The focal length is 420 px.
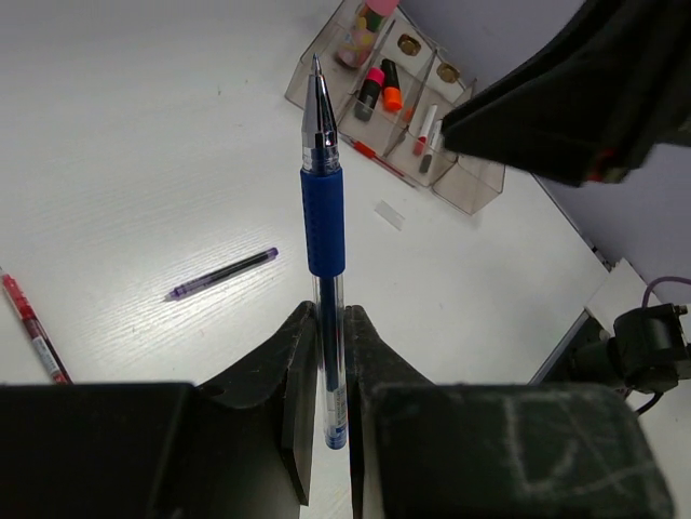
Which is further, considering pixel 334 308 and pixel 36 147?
pixel 36 147

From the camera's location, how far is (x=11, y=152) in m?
0.367

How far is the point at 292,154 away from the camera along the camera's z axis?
513 millimetres

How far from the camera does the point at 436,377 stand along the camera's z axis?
46.5 cm

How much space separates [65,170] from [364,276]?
31.0 centimetres

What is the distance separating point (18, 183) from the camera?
0.359 metres

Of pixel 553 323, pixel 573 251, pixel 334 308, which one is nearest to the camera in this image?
pixel 334 308

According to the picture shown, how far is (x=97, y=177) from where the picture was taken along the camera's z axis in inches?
15.44

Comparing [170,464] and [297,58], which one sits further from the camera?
[297,58]

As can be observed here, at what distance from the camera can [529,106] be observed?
0.715 feet

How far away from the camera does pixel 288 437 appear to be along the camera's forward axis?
7.7 centimetres

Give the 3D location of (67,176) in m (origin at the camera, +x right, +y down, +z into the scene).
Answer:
(-0.255, -0.081, 0.380)

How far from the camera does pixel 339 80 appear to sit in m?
0.615

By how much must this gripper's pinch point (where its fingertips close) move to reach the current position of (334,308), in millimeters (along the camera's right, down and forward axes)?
(2, -4, -26)

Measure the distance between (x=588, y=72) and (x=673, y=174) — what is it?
0.595m

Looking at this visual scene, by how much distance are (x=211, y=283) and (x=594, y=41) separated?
0.339 m

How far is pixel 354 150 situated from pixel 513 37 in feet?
1.331

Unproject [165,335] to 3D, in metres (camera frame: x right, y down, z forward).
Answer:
(-0.156, 0.060, 0.358)

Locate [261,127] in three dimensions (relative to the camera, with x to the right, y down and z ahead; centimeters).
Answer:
(-10.5, -16.8, 51.1)

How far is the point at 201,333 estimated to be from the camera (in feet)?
1.223

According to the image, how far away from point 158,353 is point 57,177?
0.606 feet

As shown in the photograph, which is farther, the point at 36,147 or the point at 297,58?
the point at 297,58

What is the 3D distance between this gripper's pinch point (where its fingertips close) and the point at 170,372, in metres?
0.254

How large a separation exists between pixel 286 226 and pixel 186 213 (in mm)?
104

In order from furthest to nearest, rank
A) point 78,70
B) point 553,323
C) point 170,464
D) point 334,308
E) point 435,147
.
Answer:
point 435,147 > point 553,323 > point 78,70 > point 334,308 > point 170,464

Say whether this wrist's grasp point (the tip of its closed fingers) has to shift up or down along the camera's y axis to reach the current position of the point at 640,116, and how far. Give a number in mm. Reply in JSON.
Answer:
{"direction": "up", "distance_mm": 88}

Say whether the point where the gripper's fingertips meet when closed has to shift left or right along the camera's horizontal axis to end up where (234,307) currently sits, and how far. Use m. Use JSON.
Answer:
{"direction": "left", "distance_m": 0.101}
